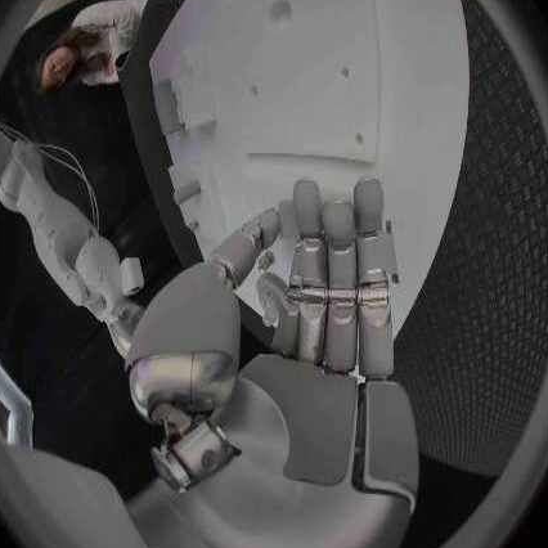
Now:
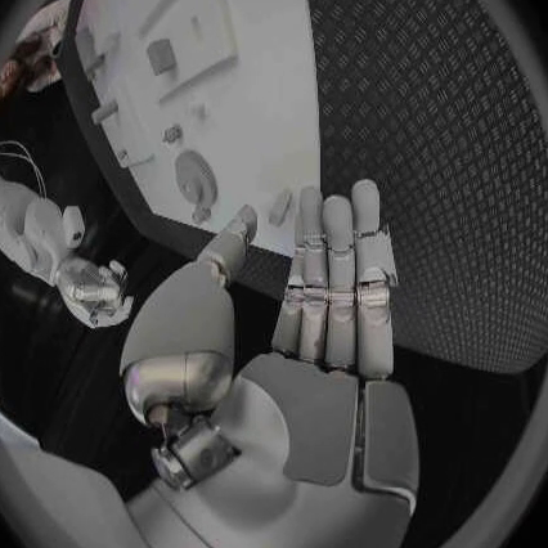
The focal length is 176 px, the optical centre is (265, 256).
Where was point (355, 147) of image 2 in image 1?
[414, 349]
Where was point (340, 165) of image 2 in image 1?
[400, 352]
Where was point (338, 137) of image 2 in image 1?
[406, 341]
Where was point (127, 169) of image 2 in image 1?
[189, 224]
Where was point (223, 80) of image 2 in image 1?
hidden
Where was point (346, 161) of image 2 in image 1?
[405, 352]
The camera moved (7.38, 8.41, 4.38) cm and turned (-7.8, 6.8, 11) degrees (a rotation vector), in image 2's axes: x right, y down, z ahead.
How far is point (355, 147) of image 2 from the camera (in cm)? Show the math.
Match in image 1: (414, 349)
Lens distortion: too large to triangulate
Depth by eye ≈ 10.0 cm
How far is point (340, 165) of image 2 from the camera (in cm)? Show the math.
Match in image 1: (400, 352)
Lens distortion: too large to triangulate
Depth by eye ≈ 11.4 cm
